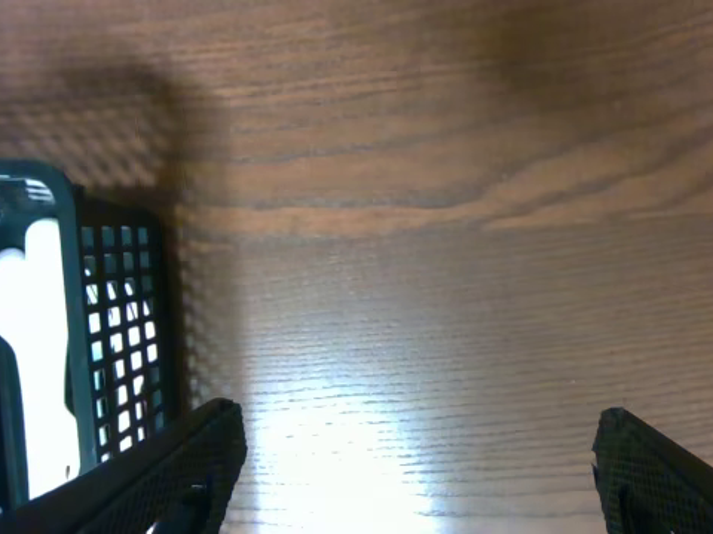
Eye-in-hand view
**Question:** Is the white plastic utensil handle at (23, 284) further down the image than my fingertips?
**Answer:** No.

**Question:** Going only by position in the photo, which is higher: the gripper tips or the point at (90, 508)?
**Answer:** The gripper tips are higher in the photo.

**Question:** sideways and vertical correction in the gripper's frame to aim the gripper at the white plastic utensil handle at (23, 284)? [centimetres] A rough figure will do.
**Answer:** It's 22 centimeters left and 5 centimeters down.

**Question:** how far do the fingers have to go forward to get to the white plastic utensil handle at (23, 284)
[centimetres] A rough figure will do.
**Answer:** About 16 centimeters along the axis.

